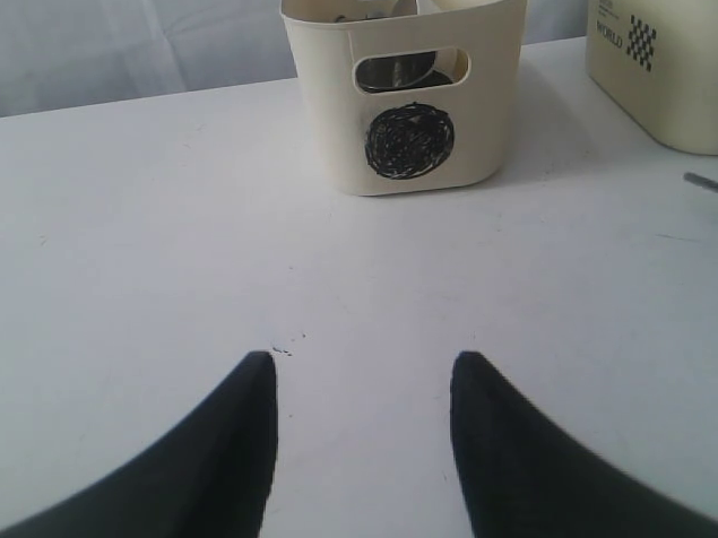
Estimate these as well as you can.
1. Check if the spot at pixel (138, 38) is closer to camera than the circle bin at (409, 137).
no
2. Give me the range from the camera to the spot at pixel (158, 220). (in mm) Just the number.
460
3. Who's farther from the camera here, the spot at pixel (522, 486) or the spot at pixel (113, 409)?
spot at pixel (113, 409)
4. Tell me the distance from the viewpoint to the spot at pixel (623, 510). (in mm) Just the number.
66
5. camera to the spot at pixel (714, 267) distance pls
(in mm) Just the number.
350
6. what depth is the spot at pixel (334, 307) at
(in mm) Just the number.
356
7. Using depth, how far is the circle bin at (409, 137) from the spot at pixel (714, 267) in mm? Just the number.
213
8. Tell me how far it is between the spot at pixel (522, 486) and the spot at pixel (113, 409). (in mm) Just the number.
278
